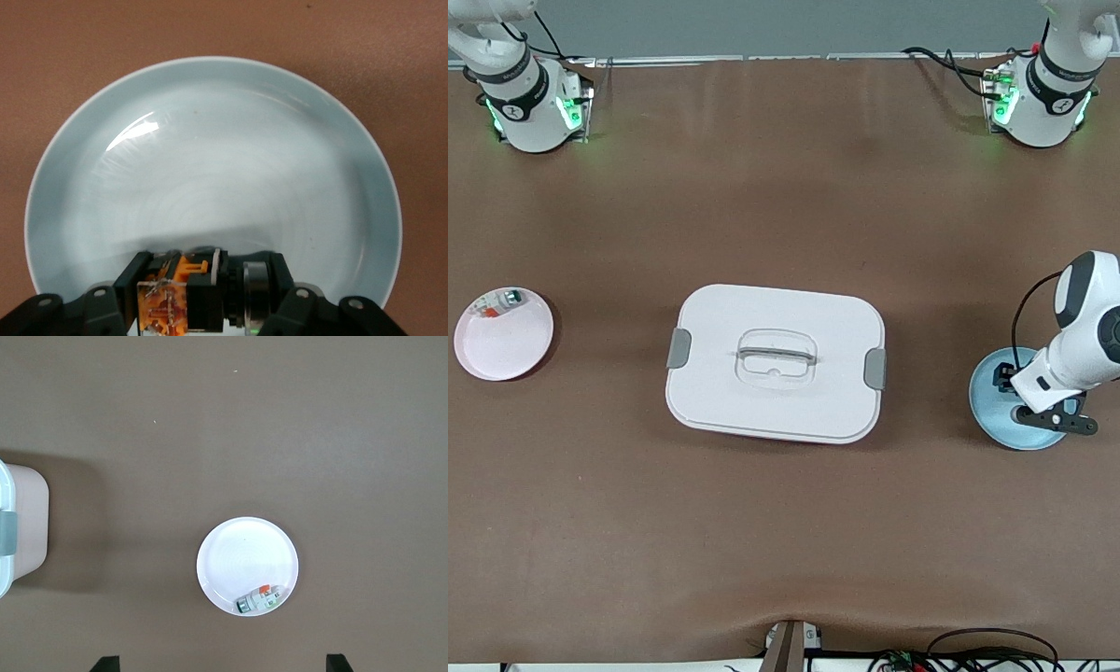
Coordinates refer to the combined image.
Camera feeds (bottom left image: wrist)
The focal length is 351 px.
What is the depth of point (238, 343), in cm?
60.2
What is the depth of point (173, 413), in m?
0.622
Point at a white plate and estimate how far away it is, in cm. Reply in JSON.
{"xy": [240, 552], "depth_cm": 64.0}
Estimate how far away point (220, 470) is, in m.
0.631
